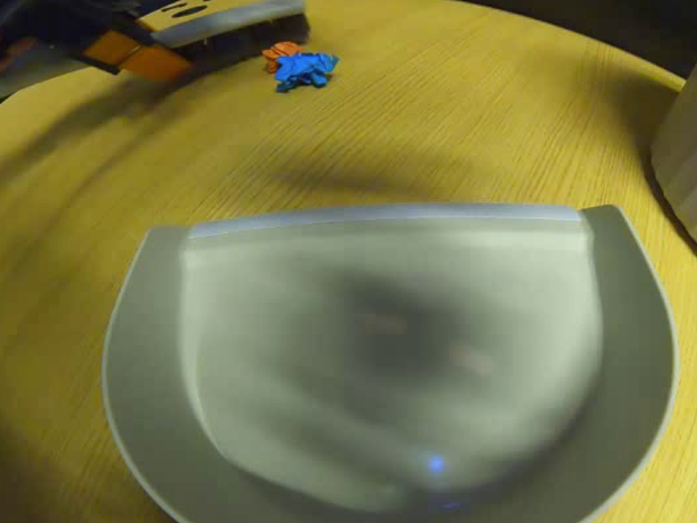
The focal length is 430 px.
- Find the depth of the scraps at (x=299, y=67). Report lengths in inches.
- 10.4 inches
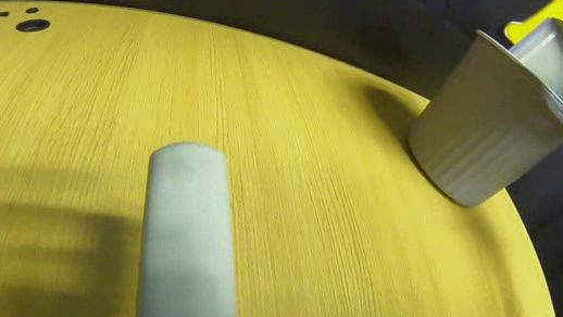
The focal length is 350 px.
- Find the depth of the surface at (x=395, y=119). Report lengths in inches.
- 22.7 inches
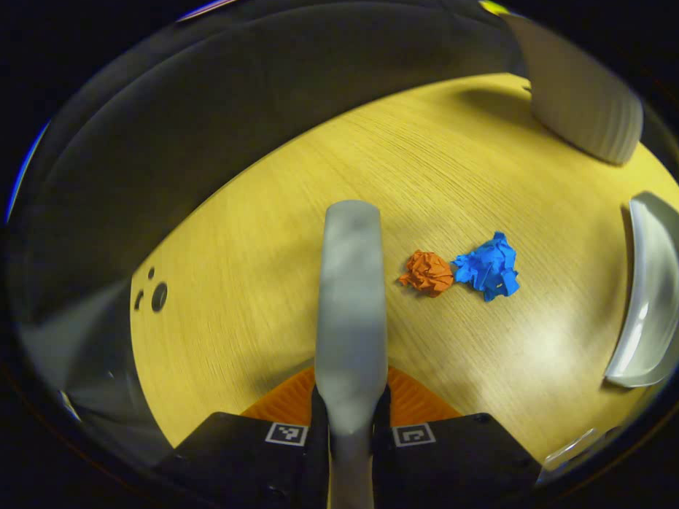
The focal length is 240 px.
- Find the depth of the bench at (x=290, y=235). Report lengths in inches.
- 9.5 inches
